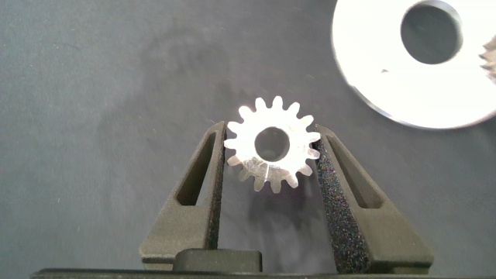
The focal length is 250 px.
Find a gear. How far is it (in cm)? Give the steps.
Pixel: (276, 118)
Endpoints: (272, 107), (272, 187)
Apparent span = 187 - 107 = 80 px
Actual span ≈ 3.4 cm
Distance = focal length * actual span / apparent span = 250 * 3.4 / 80 = 10.6 cm
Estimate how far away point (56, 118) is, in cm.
18.0
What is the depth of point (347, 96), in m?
0.183
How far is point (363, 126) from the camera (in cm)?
18.0
